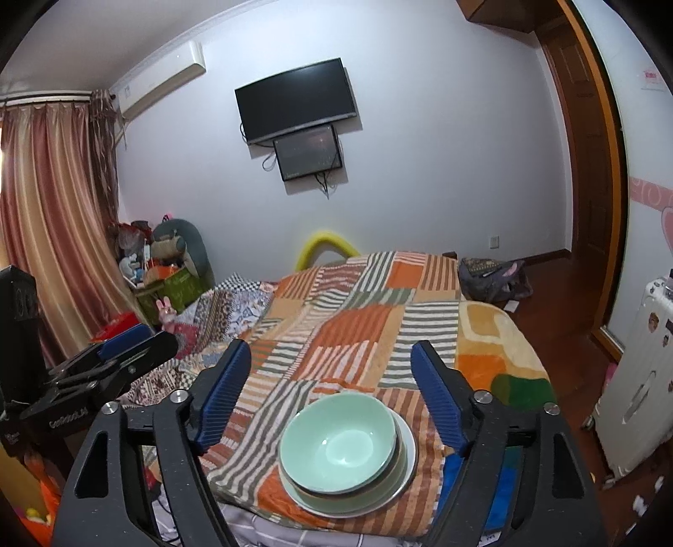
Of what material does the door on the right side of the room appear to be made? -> The door appears to be made of wood.
Distance between the plate @ (x=406, y=455) and the bowl @ (x=339, y=442) please
(Unit: cm) -> 9.2 cm
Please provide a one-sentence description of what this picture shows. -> The picture shows a bedroom in which a stack of pale dishes rests on a patchwork-covered bed between black gripper fingers, with two dark screens mounted on the wall beyond.
Which is farther away in this picture, the bowl @ (x=339, y=442) or the dark bag @ (x=492, y=274)? -> the dark bag
need distance the spot at (x=476, y=231) to the dark bag @ (x=492, y=274)
(Unit: cm) -> 41.7 cm
